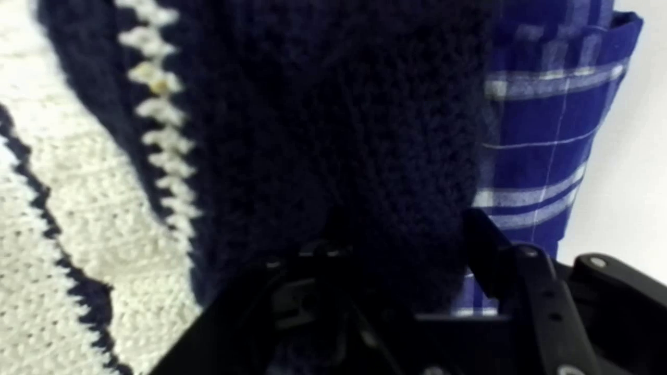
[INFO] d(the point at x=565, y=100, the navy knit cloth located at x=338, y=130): 94 millimeters
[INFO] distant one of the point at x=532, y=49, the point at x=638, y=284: the point at x=532, y=49
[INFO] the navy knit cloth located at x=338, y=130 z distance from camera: 134 millimeters
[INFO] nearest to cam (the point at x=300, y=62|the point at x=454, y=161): the point at x=300, y=62
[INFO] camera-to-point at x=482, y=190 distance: 175 millimeters
